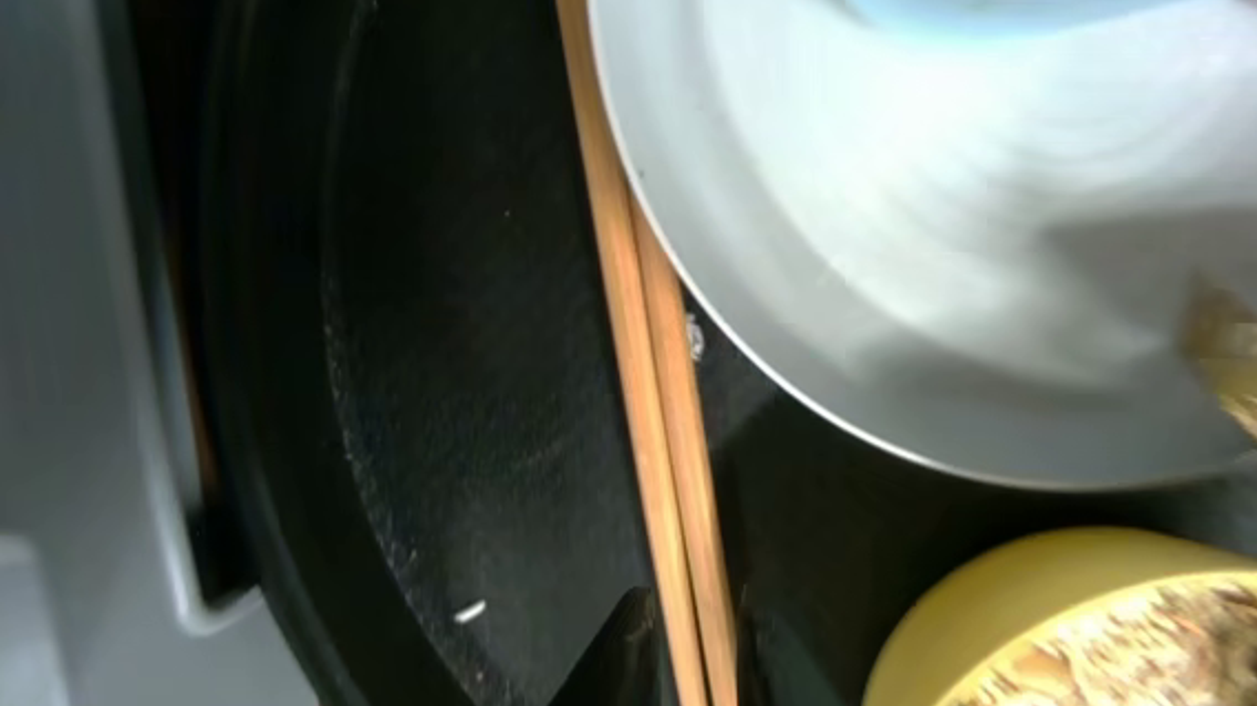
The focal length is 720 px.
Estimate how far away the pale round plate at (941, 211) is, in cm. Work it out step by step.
Real size ≈ 8.5 cm
Edge pixels: (977, 476), (1006, 46)
Apparent size = √((1006 − 977)² + (476 − 46)²) = 431 px
Depth = focal length × real size ÷ apparent size = 720 × 8.5 ÷ 431 = 14.2 cm
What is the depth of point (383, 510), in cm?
15.9
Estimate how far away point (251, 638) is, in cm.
14.8
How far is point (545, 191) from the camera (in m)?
0.147
